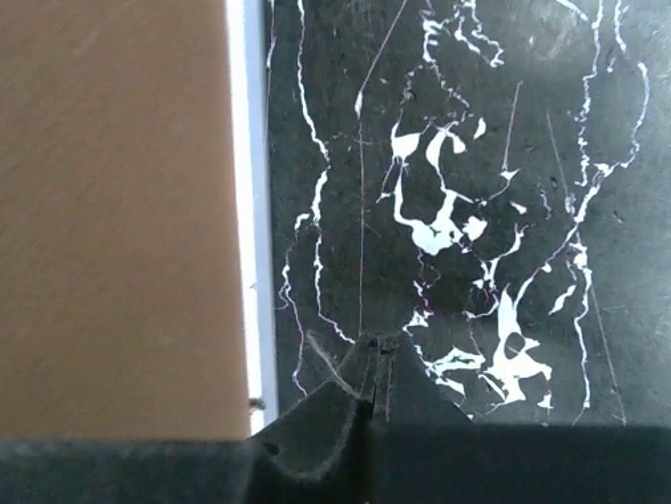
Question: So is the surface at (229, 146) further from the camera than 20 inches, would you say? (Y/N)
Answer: N

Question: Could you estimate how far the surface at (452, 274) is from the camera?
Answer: About 18.6 centimeters

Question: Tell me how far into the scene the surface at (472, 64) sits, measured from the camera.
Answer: About 16.7 centimeters

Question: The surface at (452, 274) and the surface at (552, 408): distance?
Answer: About 5.7 centimeters

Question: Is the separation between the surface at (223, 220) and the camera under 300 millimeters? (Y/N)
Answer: Y

